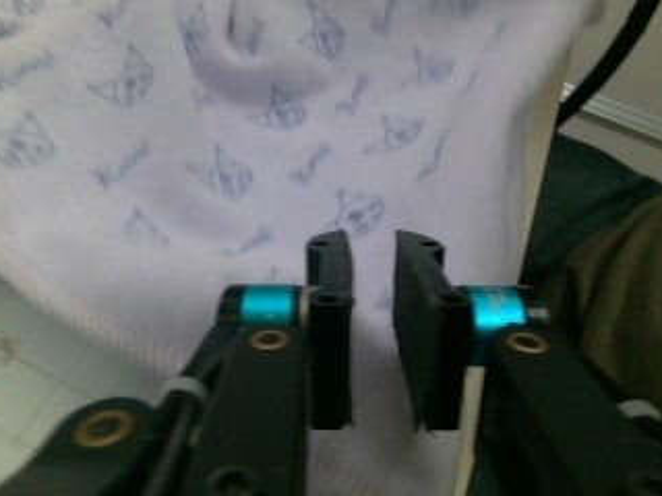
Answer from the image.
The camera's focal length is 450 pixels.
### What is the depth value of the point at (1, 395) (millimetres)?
144

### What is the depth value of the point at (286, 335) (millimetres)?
72

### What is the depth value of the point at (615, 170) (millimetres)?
349

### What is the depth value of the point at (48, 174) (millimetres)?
163

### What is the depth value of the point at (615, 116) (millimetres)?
1129

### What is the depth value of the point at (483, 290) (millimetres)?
87

